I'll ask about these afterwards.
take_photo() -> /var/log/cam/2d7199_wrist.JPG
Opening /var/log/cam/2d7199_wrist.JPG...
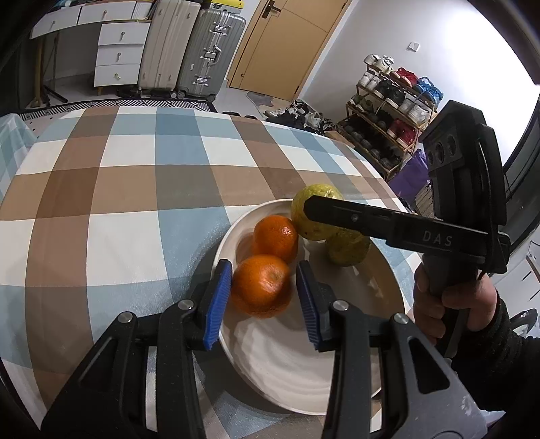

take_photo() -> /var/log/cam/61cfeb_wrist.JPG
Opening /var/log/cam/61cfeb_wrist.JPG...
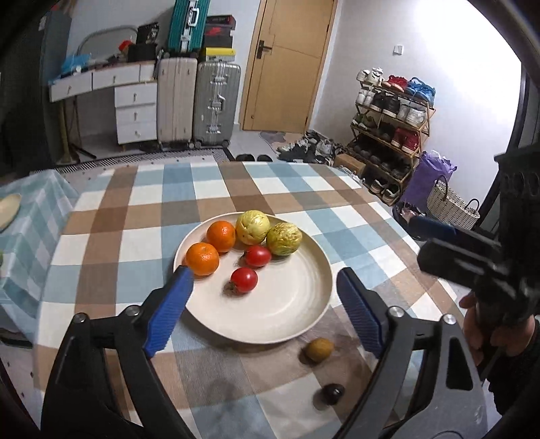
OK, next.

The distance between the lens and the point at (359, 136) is 199.7 cm.
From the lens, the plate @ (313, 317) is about 23.2 cm away.
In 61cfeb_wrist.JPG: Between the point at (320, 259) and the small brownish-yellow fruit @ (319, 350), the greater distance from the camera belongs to the point at (320, 259).
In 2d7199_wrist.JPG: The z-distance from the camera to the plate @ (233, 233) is 17.4 cm.
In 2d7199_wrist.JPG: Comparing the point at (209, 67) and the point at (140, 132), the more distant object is the point at (209, 67).
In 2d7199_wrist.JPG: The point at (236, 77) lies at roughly 224.5 cm from the camera.
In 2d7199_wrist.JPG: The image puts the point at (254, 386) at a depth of 9.9 cm.
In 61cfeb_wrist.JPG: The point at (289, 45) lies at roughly 209.5 cm from the camera.
